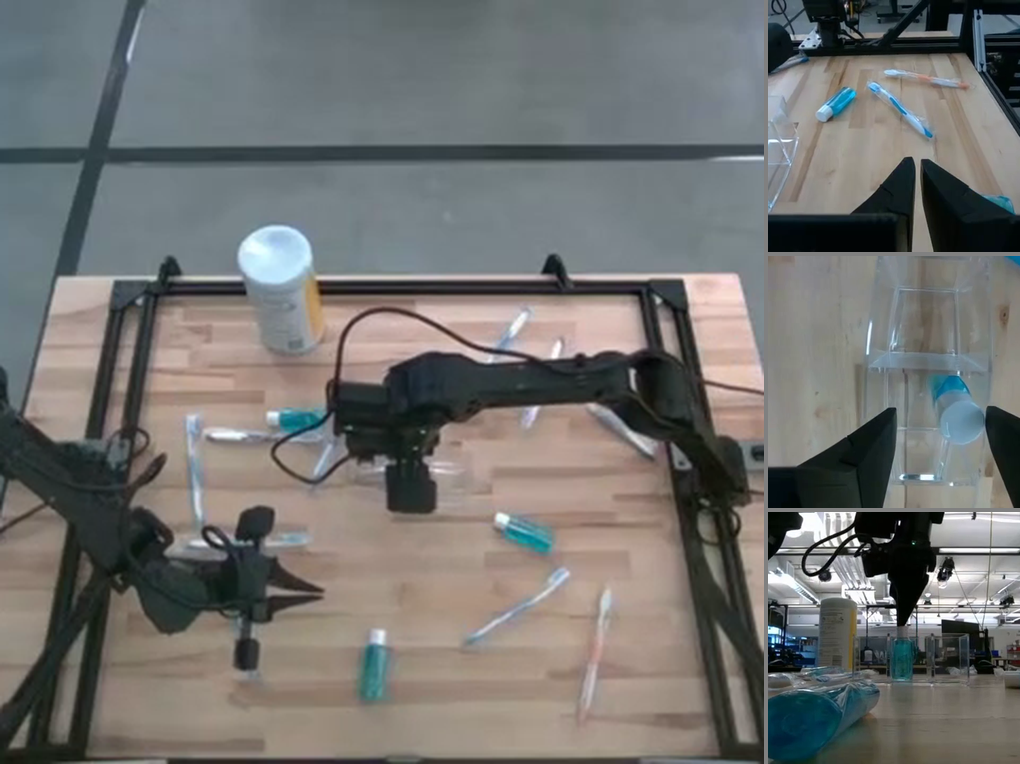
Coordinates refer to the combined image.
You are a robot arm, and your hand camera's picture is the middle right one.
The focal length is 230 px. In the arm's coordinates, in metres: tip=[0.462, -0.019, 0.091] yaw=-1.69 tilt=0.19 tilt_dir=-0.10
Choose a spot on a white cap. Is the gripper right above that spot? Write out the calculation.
White cap: at (962, 422)
Where the gripper would land: (946, 418)
Gap right in the picture ≈ 0.007 m
Gap up in the picture ≈ -0.002 m
Picture right, in the arm's axes = (cos(yaw), sin(yaw)) = (cos(-1.69), sin(-1.69)) = (-0.119, -0.993)
Picture up, in the arm's axes = (-sin(yaw), cos(yaw)) = (0.993, -0.119)
Move = gap right × picture right + gap up × picture up = 0.007 × (-0.119, -0.993) + (-0.002) × (0.993, -0.119) = (-0.003, -0.007) m
Goal = tip + move = (0.462, -0.019) + (-0.003, -0.007) = (0.459, -0.026) m
Distance to move = √((-0.003)² + (-0.007)²) = 0.008 m
Lined up (within 0.02 m)? 0.008 < 0.02, so yes
